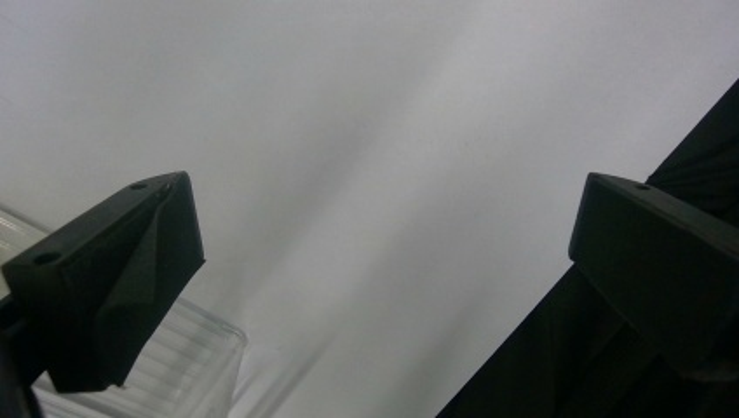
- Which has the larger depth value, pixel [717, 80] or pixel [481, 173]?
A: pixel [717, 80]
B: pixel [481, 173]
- A
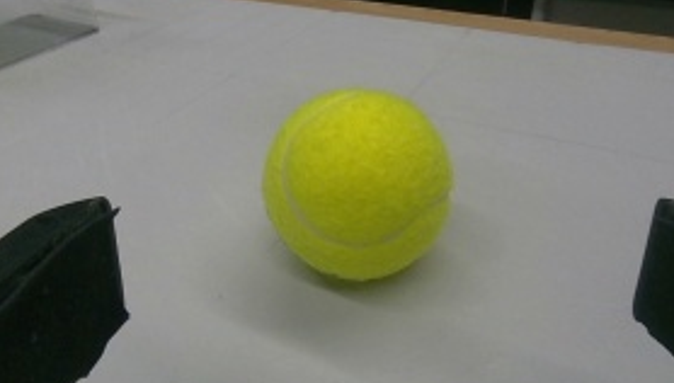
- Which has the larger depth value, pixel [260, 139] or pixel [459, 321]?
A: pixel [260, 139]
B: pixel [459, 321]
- A
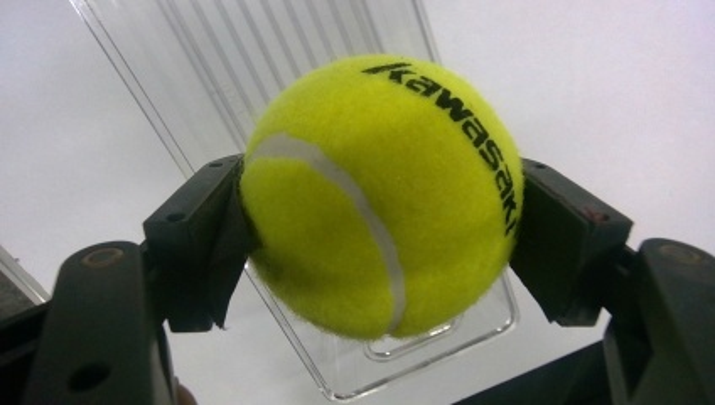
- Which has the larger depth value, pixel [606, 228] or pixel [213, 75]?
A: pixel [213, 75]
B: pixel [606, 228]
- A
